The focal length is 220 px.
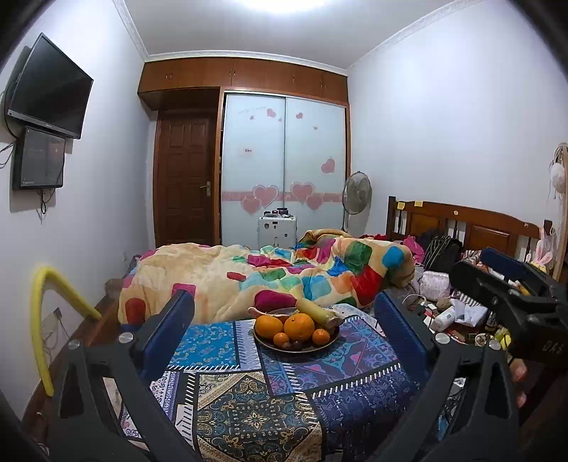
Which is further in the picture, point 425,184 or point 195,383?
point 425,184

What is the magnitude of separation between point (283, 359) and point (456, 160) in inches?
61.42

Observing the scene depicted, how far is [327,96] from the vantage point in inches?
89.70

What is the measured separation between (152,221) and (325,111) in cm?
262.8

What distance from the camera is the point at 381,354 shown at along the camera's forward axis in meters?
0.366

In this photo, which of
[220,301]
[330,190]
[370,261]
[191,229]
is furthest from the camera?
[191,229]

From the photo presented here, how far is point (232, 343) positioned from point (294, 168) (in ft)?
7.023

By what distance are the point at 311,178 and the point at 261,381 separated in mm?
2285

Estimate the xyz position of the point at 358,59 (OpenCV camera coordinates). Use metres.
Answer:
(0.883, -2.030, 1.911)

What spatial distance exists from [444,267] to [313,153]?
1856 millimetres

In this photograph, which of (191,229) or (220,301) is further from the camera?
(191,229)

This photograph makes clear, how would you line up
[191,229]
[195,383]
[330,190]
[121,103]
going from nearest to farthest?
[195,383] < [121,103] < [330,190] < [191,229]

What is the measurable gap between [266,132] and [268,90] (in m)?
0.523

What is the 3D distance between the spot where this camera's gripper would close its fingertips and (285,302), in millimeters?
610

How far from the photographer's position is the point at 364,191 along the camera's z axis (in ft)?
6.630

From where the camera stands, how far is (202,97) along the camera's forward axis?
2.162 m

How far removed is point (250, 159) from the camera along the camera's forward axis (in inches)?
87.73

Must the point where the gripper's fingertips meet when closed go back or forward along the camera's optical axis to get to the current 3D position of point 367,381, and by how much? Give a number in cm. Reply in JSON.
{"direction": "forward", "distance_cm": 16.4}

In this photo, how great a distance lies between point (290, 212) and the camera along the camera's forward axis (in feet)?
7.902

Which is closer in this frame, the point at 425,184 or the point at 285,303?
the point at 285,303

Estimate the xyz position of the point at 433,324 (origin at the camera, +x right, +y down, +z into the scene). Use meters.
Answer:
(0.581, 0.374, 0.646)

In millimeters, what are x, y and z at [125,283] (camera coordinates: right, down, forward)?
(-664, 224, 711)

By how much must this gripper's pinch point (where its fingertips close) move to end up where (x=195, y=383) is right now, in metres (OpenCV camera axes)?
(-0.157, 0.235, 0.158)

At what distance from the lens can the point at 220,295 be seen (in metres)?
0.721

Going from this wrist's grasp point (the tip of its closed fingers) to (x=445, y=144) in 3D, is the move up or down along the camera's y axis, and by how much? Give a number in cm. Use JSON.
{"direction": "up", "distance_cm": 64.2}

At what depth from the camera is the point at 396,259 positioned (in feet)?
2.635

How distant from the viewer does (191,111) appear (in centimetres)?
246.6
